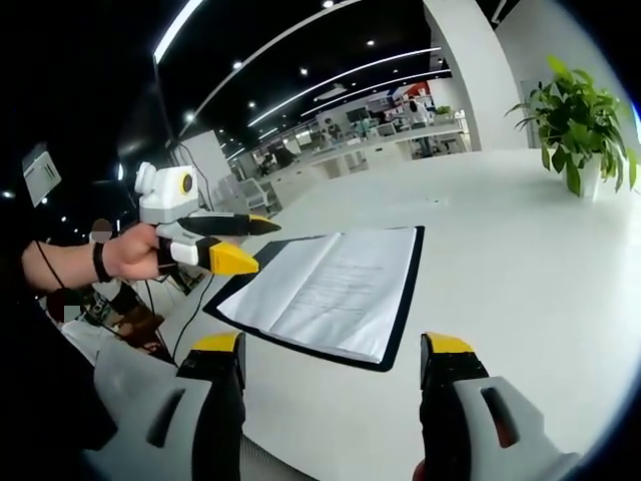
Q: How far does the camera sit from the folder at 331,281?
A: Approximately 0.372 meters.
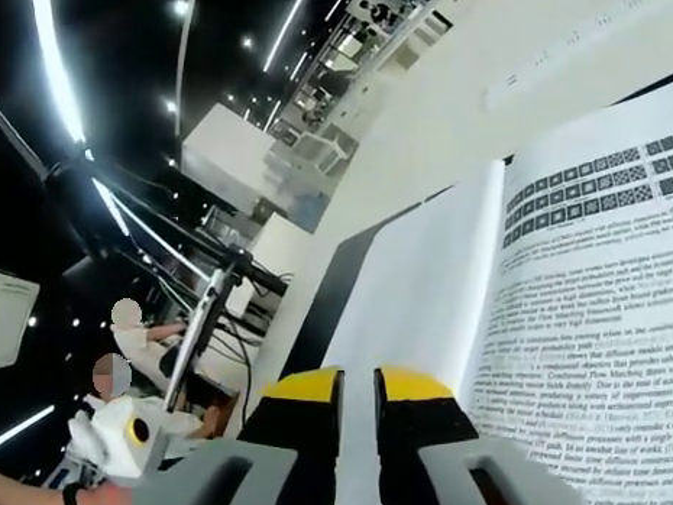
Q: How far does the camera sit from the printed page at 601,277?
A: Approximately 0.096 meters.
